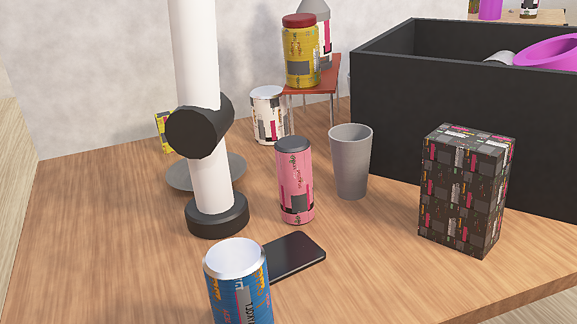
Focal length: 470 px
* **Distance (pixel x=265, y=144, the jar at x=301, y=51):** 22.8 cm.
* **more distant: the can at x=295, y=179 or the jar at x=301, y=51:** The jar.
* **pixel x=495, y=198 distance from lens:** 59.8 cm.
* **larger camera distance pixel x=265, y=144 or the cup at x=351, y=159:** Pixel x=265, y=144.
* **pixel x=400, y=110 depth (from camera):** 76.3 cm.
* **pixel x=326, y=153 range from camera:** 93.5 cm.
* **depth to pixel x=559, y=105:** 62.5 cm.
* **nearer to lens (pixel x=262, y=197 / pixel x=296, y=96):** Pixel x=262, y=197.
